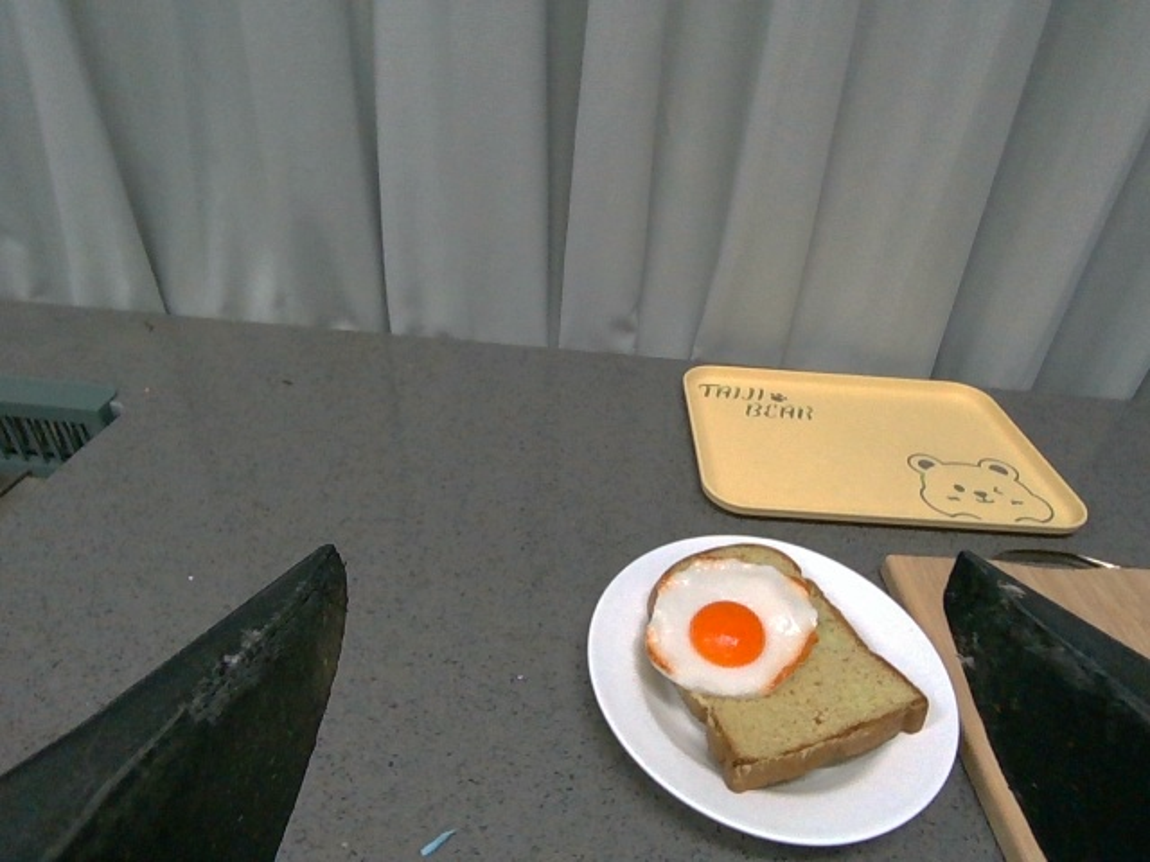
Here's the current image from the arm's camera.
Width across the fried egg at (732, 624), please. In cm, please. Answer: 8.6
Can you tell how far the plate at (856, 800) is from the camera, in cm? Answer: 33.8
